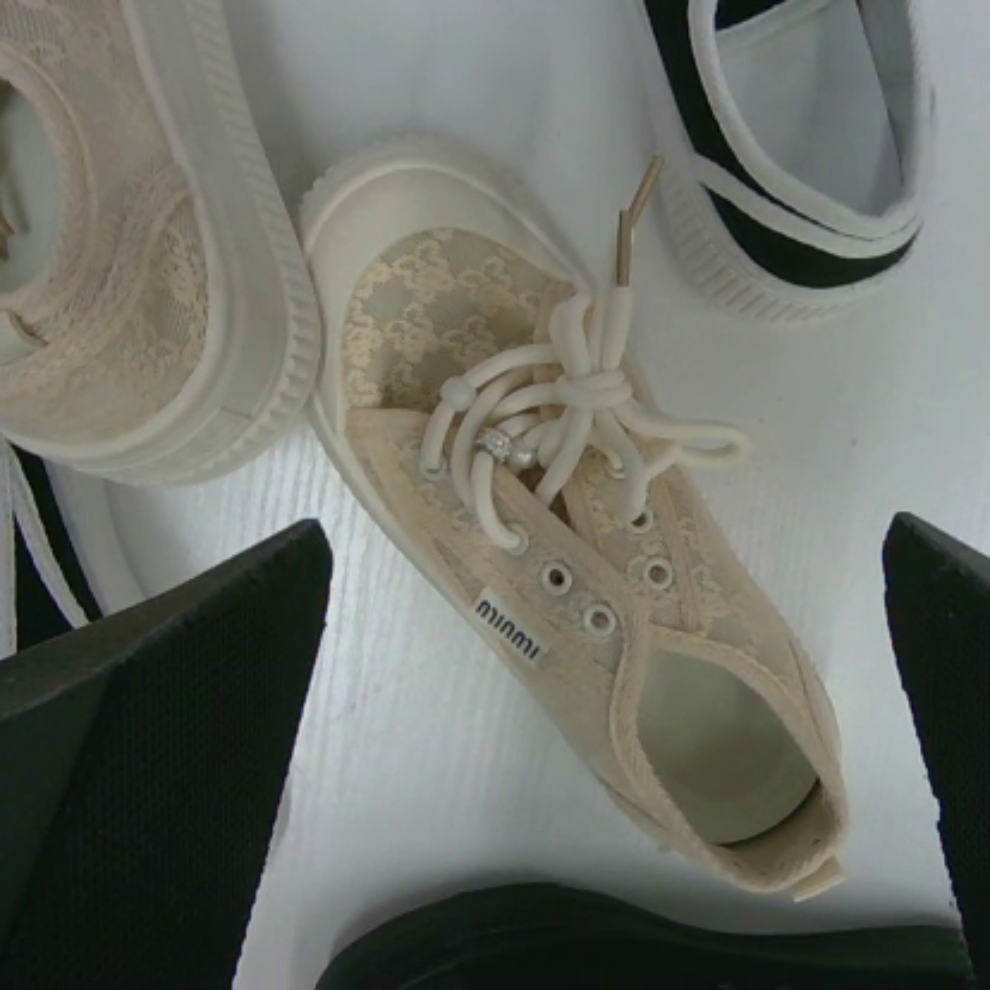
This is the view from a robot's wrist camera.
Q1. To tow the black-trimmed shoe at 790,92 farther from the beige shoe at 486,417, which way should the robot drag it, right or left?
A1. Right

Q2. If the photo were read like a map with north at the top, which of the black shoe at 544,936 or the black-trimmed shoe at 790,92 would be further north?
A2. The black-trimmed shoe

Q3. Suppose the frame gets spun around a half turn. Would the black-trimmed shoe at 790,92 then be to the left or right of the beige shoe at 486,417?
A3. Left

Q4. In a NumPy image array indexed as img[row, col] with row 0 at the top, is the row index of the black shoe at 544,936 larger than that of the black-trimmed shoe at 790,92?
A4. Yes

